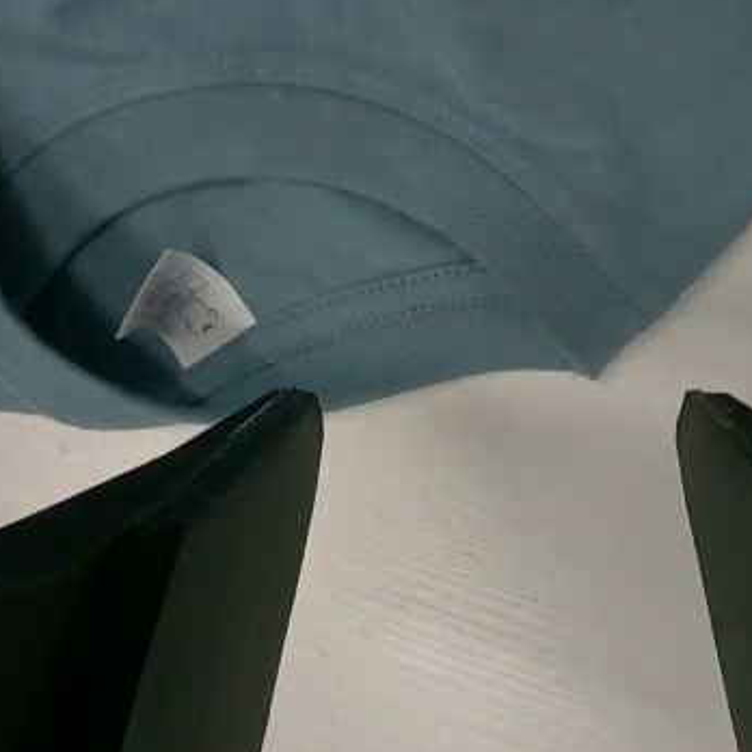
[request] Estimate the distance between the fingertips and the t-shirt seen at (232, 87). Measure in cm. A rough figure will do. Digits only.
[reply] 10
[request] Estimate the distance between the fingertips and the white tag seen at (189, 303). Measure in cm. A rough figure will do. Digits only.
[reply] 10
